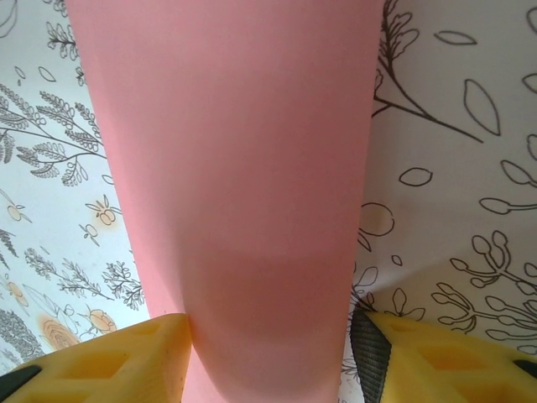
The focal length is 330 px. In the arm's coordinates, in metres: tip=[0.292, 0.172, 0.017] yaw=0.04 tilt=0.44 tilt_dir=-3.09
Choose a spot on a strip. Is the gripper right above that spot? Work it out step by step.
Strip: at (236, 151)
Going straight down, the gripper lands at: (275, 326)
Gap right in the picture ≈ -0.004 m
Gap up in the picture ≈ 0.054 m
Picture right, in the arm's axes = (cos(yaw), sin(yaw)) = (cos(0.04), sin(0.04)) = (0.999, 0.040)
Picture up, in the arm's axes = (-sin(yaw), cos(yaw)) = (-0.040, 0.999)
Move = gap right × picture right + gap up × picture up = -0.004 × (0.999, 0.040) + 0.054 × (-0.040, 0.999) = (-0.006, 0.054) m
Target = tip + move = (0.292, 0.172) + (-0.006, 0.054) = (0.286, 0.226) m
Length of the move = √((-0.006)² + 0.054²) = 0.054 m
Lined up (within 0.02 m)? 0.054 ≥ 0.02, so no
